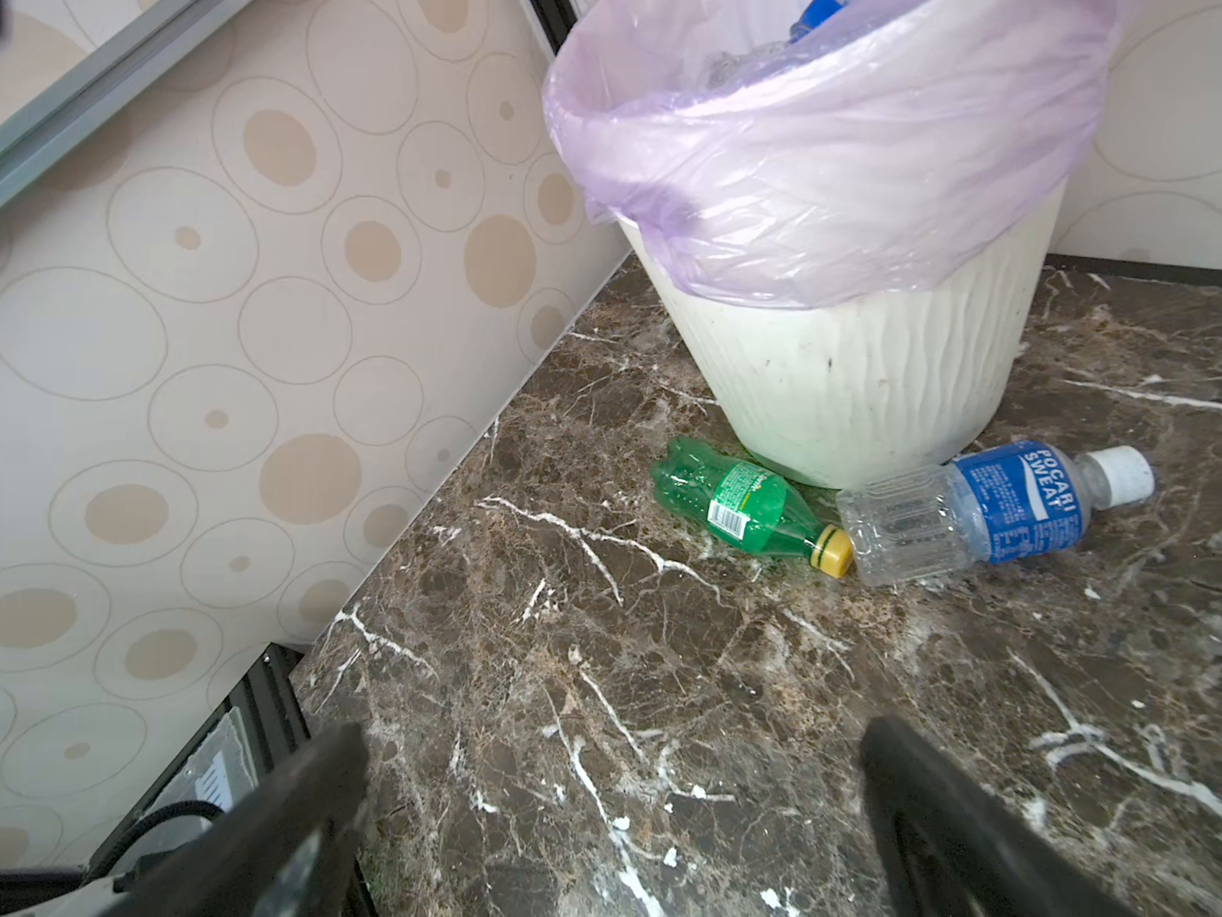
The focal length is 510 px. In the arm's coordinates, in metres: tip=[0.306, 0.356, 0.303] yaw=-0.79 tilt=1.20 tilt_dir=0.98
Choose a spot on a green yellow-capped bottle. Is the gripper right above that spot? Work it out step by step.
Green yellow-capped bottle: at (747, 500)
Spot straight below the gripper: (830, 850)
Error right in the picture: about 0.001 m
Error up in the picture: about 0.188 m
Picture right, in the arm's axes = (cos(yaw), sin(yaw)) = (cos(-0.79), sin(-0.79)) = (0.704, -0.710)
Picture up, in the arm's axes = (-sin(yaw), cos(yaw)) = (0.710, 0.704)
Move = error right * picture right + error up * picture up = 0.001 * (0.704, -0.710) + 0.188 * (0.710, 0.704) = (0.134, 0.132) m
New position = tip + move = (0.306, 0.356) + (0.134, 0.132) = (0.440, 0.488) m
Distance to move = sqrt(0.134^2 + 0.132^2) = 0.188 m
Lined up (within 0.02 m)? 0.188 >= 0.02, so no
